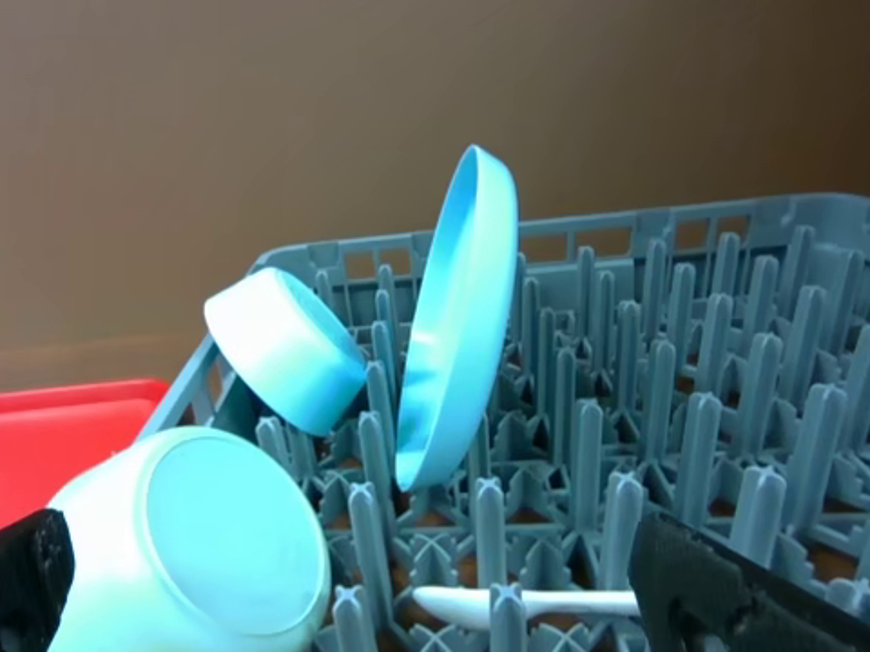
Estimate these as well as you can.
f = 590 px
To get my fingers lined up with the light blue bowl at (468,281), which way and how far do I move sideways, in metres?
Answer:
Right: 0.05 m
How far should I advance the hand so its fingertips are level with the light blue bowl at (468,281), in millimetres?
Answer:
148 mm
